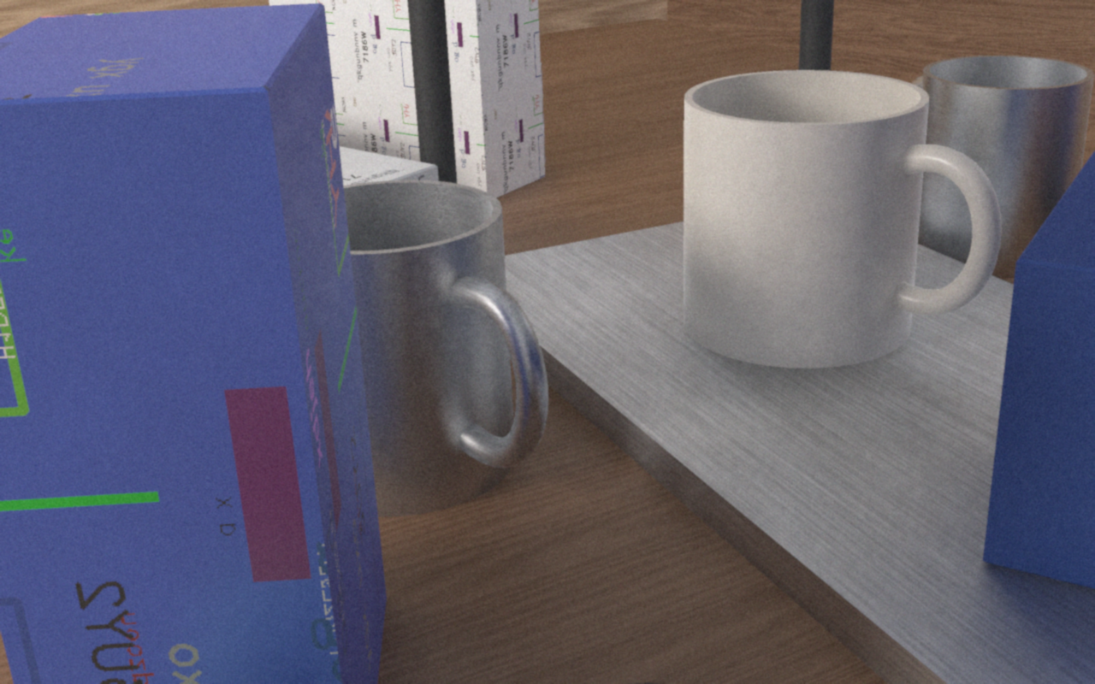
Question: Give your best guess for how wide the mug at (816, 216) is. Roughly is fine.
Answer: Around 12 centimetres

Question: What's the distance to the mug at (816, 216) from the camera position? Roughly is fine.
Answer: Around 47 centimetres

